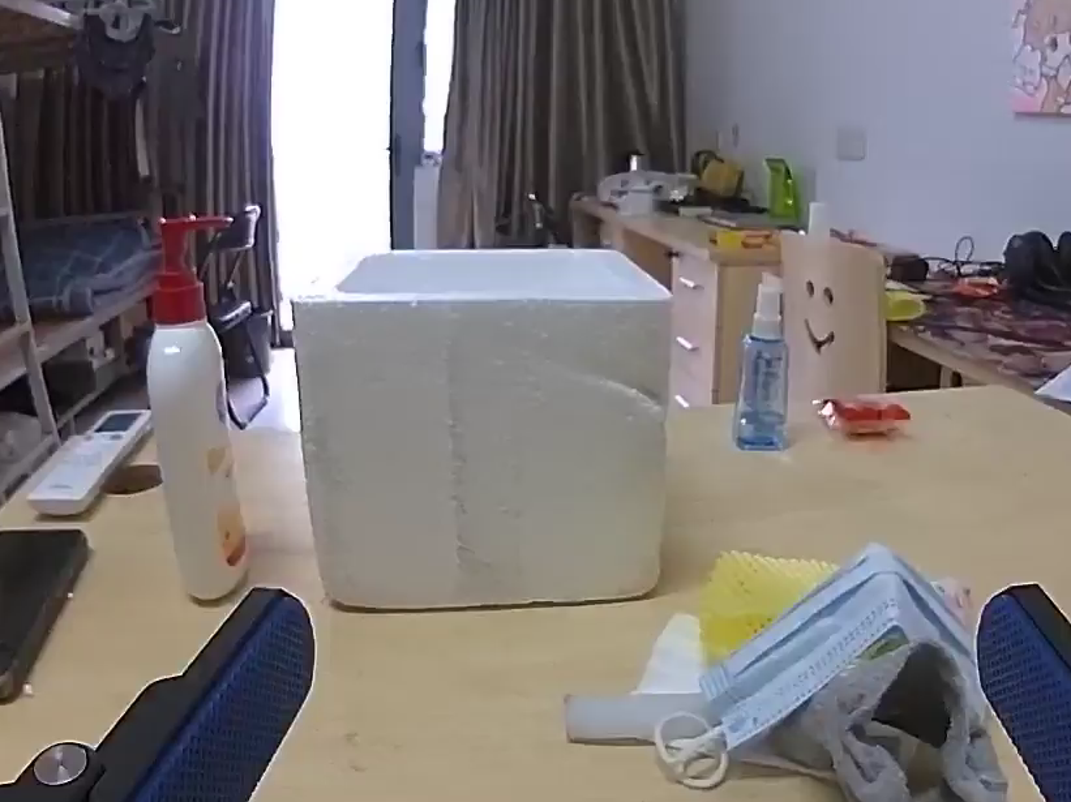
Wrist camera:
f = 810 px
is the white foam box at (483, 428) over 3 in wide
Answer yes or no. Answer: yes
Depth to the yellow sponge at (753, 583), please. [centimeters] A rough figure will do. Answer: about 39 cm
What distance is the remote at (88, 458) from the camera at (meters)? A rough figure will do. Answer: about 0.49 m
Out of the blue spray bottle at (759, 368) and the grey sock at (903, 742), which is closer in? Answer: the grey sock
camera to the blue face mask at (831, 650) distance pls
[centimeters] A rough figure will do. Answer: about 27 cm
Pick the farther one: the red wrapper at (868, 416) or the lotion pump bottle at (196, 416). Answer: the red wrapper
